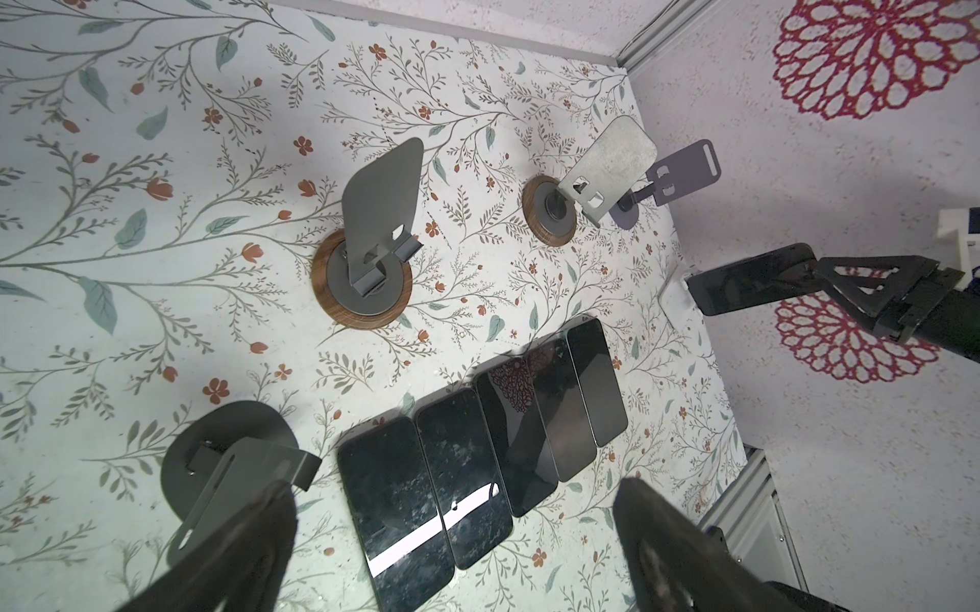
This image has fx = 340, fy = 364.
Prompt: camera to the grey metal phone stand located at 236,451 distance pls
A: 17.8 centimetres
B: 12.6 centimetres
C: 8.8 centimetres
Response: A

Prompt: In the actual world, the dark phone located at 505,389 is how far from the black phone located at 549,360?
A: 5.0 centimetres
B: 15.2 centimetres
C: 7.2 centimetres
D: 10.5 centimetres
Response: C

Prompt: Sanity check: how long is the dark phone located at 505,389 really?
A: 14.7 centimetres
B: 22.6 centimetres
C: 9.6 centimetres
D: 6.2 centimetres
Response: A

